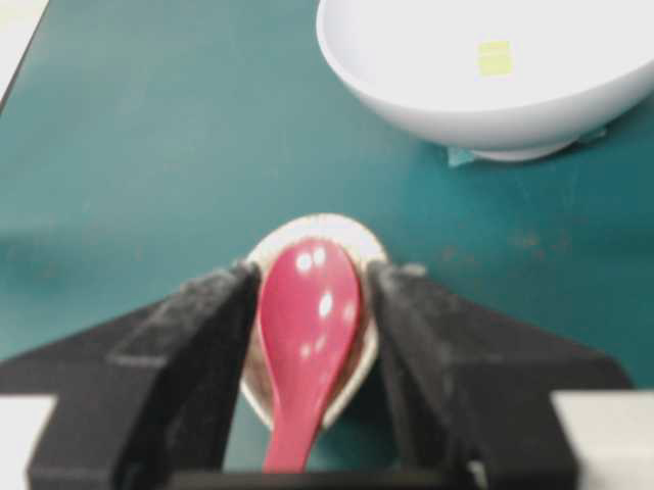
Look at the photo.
**Question:** how far apart pixel (263, 46) and pixel (201, 241)
(a) 8.7 cm (b) 14.8 cm (c) 3.0 cm (d) 5.1 cm
**Answer:** (b) 14.8 cm

**Question:** Report the depth difference of pixel (263, 46) with respect to pixel (513, 138).
(a) 73.8 cm (b) 45.3 cm (c) 27.8 cm (d) 17.1 cm
**Answer:** (d) 17.1 cm

**Question:** How far is pixel (369, 413) from me, looking through this camera?
(a) 24.2 cm (b) 13.7 cm
**Answer:** (a) 24.2 cm

